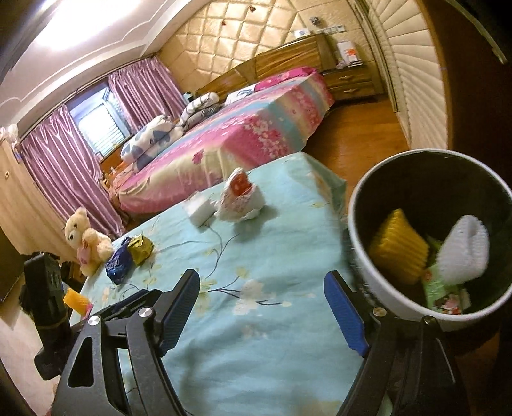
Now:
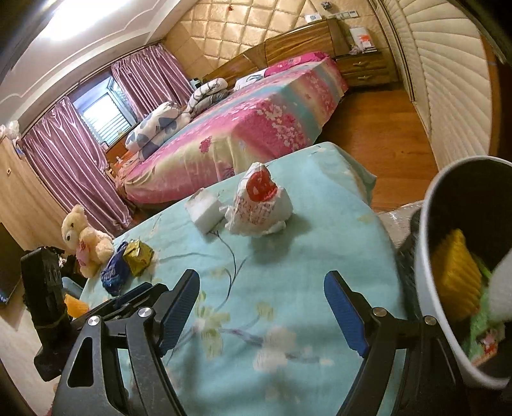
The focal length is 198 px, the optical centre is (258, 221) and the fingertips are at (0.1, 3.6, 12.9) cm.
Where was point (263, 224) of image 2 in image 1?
[242, 211]
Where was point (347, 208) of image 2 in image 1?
[305, 199]
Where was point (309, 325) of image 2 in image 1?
[273, 278]
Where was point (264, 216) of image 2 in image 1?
[242, 206]
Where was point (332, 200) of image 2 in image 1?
[295, 194]
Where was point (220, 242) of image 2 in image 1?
[211, 231]
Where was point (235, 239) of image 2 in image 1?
[222, 227]
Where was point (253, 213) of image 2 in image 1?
[234, 203]
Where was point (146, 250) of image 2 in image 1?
[147, 243]
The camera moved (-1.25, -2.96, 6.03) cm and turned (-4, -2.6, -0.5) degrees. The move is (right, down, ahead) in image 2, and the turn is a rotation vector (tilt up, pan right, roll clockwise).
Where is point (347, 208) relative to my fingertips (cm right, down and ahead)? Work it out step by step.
In image 1: (305, 199)
Lens distortion: too large to triangulate
Depth: about 16.1 cm
Right of the camera: about 7.8 cm
Down from the camera: about -1.1 cm
From the fingertips = (right, down, depth) - fingertips = (7.8, -1.1, 16.1) - (0.1, 3.6, 12.9) = (7.7, -4.7, 3.2) cm
Would closing now pinch that exact spot? no
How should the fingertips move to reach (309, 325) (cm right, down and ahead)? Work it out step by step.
In image 1: (273, 278)
Lens distortion: too large to triangulate
Depth: about 11.7 cm
Right of the camera: about 3.4 cm
Down from the camera: about 7.0 cm
From the fingertips = (right, down, depth) - fingertips = (3.4, 7.0, 11.7) - (0.1, 3.6, 12.9) = (3.3, 3.4, -1.2) cm
Would closing now pinch that exact spot? no
